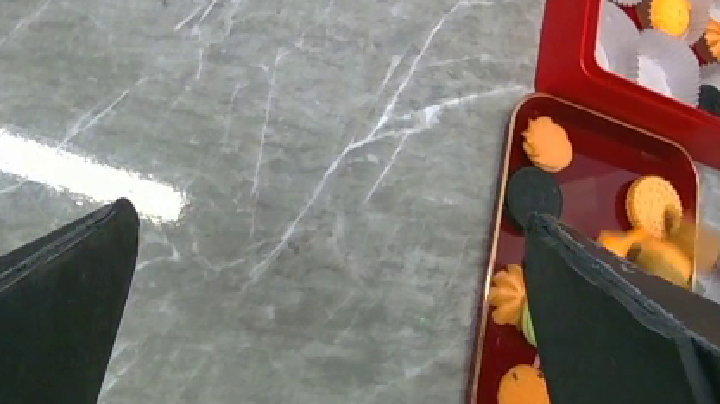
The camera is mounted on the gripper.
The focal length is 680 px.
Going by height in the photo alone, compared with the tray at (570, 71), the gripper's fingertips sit lower.
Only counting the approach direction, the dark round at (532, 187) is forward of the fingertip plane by 192 mm.
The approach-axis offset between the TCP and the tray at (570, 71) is 256 mm.
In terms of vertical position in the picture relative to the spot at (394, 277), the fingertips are further up.
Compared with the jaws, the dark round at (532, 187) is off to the right.
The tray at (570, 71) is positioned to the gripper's right.
